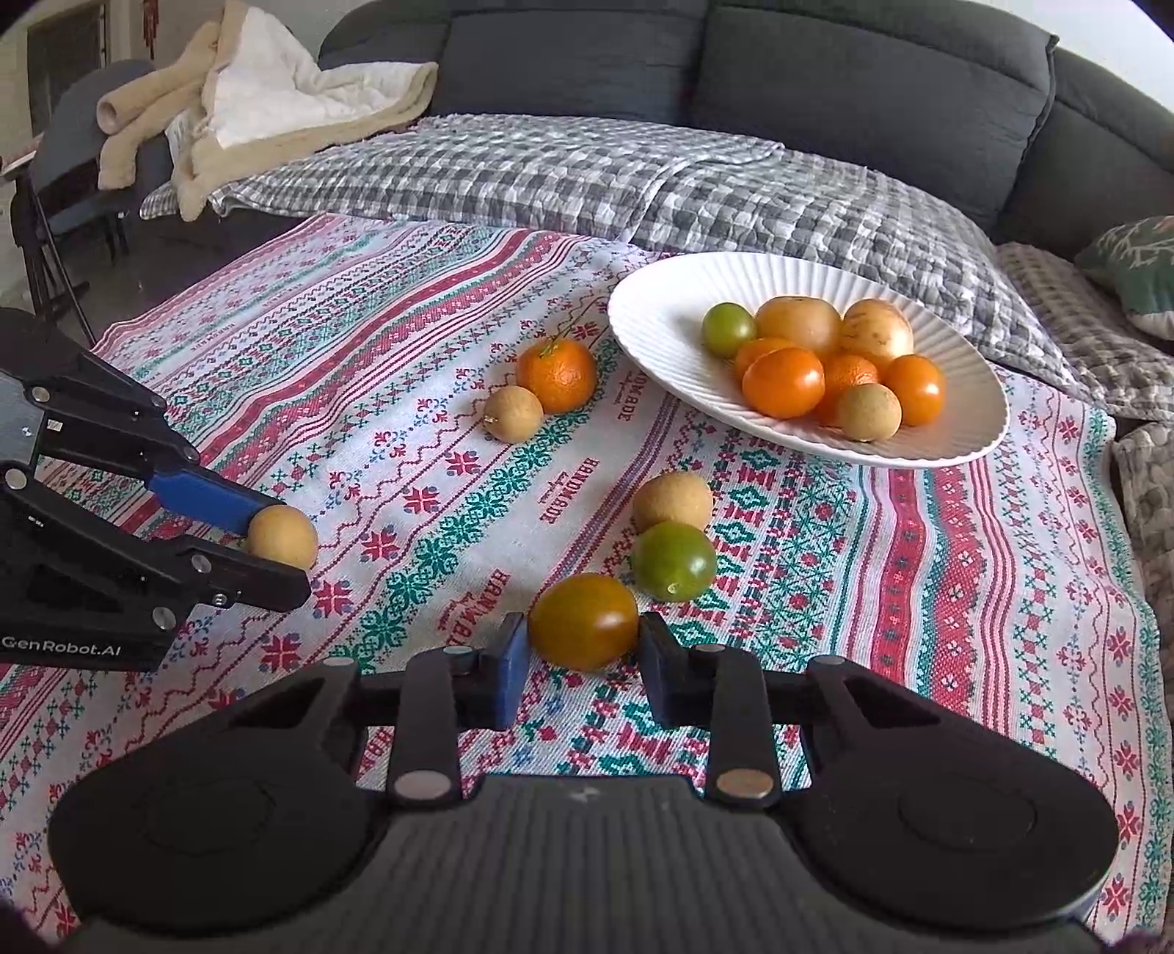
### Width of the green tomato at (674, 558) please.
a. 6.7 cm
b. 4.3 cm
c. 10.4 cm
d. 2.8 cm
d

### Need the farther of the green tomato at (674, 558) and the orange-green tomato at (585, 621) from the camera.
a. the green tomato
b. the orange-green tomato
a

